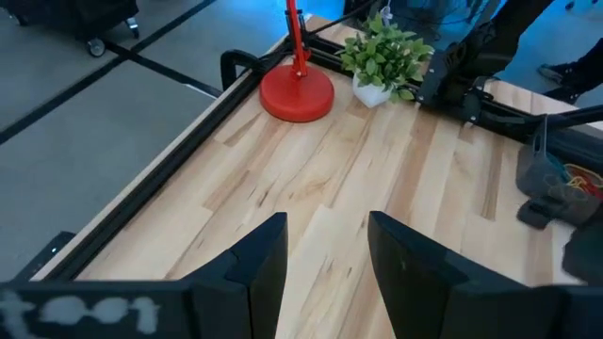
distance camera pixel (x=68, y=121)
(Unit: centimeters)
Pixel (x=68, y=121) sits about 161.2 cm away.
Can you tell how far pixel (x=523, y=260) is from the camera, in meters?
About 0.457 m.
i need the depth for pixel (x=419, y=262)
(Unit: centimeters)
I'd say 7.0 cm.
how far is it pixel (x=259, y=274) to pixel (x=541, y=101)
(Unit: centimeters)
Close to 86.0 cm.
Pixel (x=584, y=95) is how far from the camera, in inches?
84.1 in, roughly.
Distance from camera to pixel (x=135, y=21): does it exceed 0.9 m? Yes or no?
yes
